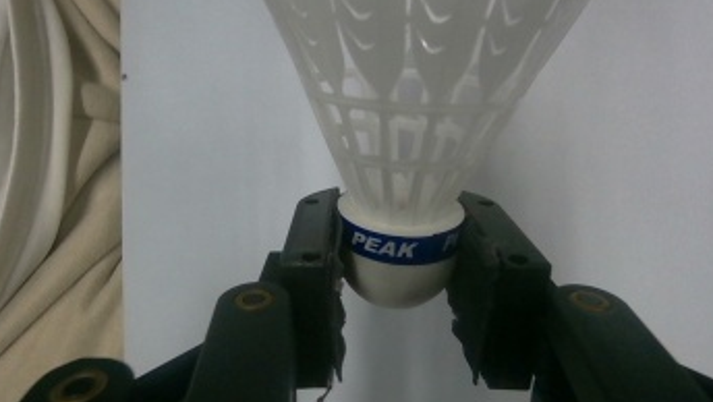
How much distance separates the camera from the spot at (707, 293)? (Unit: inches)
7.7 inches.

Which is closer to where the photo was taken from, the white shuttlecock at (409, 112) or the spot at (65, 59)?
The white shuttlecock at (409, 112).

what is distance of the spot at (595, 173) to the camera
(Unit: inches)
7.6 inches.

